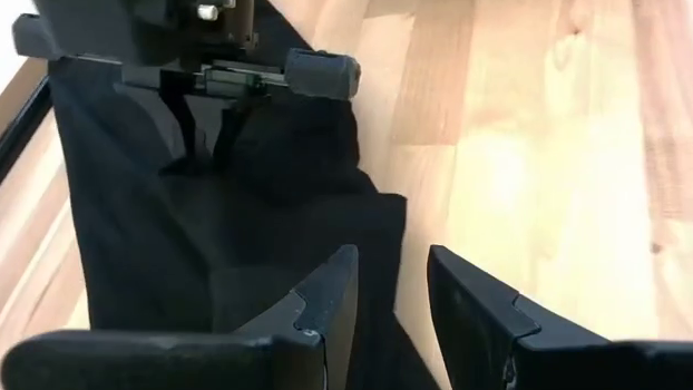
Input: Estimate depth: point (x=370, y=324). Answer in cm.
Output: 19.2 cm
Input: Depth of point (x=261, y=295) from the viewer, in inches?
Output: 8.7 in
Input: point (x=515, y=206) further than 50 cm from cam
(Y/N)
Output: N
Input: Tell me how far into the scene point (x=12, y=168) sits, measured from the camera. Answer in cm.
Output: 41.4 cm
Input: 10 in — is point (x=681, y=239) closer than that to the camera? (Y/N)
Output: Y
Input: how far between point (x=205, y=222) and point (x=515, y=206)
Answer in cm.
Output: 20.5 cm
